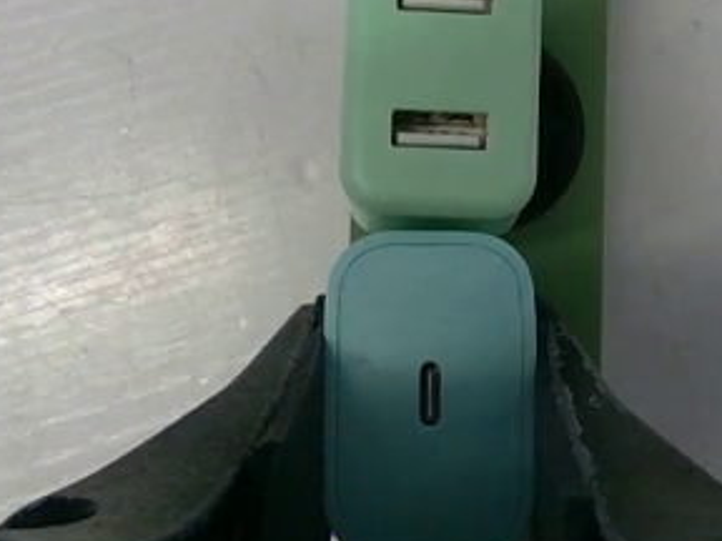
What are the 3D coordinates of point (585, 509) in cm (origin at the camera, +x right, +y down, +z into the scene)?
(1.8, 1.9, 7.7)

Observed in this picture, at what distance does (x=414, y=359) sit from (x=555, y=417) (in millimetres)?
27

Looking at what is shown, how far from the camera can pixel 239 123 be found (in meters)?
0.20

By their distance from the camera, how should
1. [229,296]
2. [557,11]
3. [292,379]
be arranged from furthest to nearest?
[229,296]
[557,11]
[292,379]

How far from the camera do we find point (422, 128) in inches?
4.85

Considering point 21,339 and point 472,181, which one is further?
point 21,339

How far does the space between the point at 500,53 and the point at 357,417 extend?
50mm

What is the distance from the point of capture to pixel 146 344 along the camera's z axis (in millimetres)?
196

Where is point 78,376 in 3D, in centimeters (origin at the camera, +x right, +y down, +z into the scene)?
(-5.3, 2.0, 19.7)

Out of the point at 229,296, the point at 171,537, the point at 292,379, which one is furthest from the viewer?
the point at 229,296

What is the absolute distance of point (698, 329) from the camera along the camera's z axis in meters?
0.19

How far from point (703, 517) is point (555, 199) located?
94mm

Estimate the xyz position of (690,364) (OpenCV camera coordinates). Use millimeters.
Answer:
(66, 19, 192)

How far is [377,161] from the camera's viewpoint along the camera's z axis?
4.82 inches

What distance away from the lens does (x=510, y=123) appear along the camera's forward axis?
0.12 m

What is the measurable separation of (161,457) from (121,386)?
0.347ft

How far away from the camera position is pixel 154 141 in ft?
0.65

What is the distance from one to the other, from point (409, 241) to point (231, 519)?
5.5cm

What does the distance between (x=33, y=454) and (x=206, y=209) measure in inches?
2.24

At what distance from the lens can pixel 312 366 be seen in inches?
4.76

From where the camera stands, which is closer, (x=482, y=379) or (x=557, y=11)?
(x=482, y=379)

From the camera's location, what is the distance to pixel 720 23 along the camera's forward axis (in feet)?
0.63
